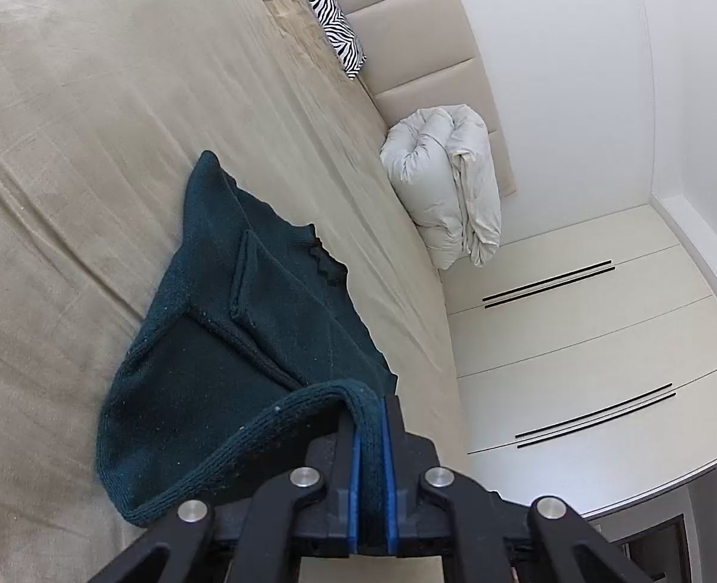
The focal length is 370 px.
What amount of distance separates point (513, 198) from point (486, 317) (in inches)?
35.10

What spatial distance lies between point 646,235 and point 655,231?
10.1 centimetres

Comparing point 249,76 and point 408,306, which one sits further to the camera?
point 408,306

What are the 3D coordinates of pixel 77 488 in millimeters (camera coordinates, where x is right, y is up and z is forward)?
(-142, -96, 123)

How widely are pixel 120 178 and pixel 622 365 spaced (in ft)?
7.912

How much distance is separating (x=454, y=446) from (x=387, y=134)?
144.9 cm

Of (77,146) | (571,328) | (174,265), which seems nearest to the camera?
(77,146)

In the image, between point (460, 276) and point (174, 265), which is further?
point (460, 276)

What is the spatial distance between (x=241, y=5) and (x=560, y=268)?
2587 mm

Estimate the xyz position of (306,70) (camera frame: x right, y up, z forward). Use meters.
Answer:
(-0.131, 0.547, 0.783)

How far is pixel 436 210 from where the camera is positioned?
1.477 meters

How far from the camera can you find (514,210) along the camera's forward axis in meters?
2.520

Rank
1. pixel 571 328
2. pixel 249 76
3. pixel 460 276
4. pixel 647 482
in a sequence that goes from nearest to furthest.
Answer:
pixel 249 76, pixel 647 482, pixel 571 328, pixel 460 276

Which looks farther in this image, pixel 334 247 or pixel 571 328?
pixel 571 328

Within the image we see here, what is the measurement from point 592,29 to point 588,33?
45mm

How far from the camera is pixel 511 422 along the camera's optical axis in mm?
1918

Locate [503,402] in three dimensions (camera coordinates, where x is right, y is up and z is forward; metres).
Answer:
(0.876, -0.666, 2.017)

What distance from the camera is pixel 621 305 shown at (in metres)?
1.995

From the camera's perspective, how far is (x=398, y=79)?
1.653 m

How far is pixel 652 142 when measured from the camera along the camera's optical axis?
1905 mm

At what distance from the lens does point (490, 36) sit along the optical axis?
61.21 inches

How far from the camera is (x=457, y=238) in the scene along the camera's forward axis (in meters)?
1.596

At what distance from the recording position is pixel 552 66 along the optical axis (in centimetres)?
164.1
